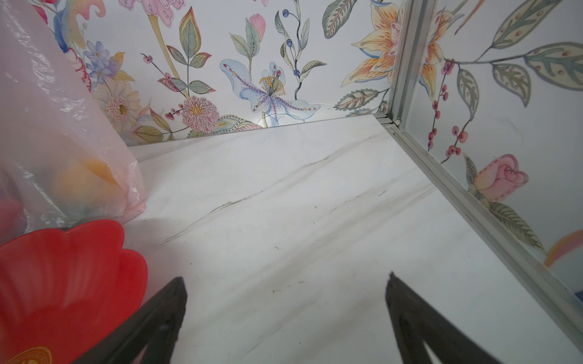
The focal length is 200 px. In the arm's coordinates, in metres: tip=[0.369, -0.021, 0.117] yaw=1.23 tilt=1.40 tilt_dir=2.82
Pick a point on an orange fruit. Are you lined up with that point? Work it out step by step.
Orange fruit: pixel (89, 178)
Going straight down, the gripper lands at: (301, 362)
Gap right in the image ~ -0.285 m
Gap up in the image ~ 0.177 m
Image right, in the arm's axes = (cos(yaw), sin(yaw)) = (cos(1.23), sin(1.23)) = (0.334, 0.942)
Image up, in the arm's axes = (-sin(yaw), cos(yaw)) = (-0.942, 0.334)
Move = gap right * image right + gap up * image up = -0.285 * (0.334, 0.942) + 0.177 * (-0.942, 0.334) = (-0.262, -0.209) m
Target = tip + move = (0.369, -0.021) + (-0.262, -0.209) = (0.107, -0.230) m
Length of the move = sqrt((-0.262)**2 + (-0.209)**2) = 0.335 m
Lined up (within 0.02 m)? 0.335 >= 0.02, so no
